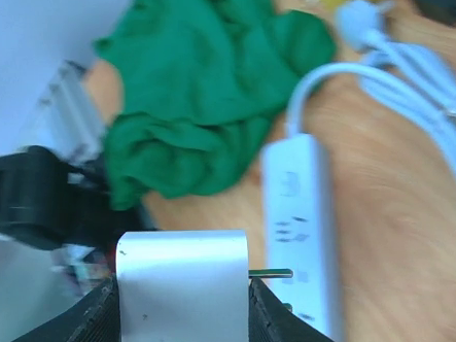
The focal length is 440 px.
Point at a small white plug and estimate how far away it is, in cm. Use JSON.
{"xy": [357, 13], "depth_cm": 32.0}
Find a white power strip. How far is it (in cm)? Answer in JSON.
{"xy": [296, 173], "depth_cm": 33.3}
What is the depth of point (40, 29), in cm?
61.6
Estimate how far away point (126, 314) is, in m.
0.140
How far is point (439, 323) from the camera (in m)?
0.274
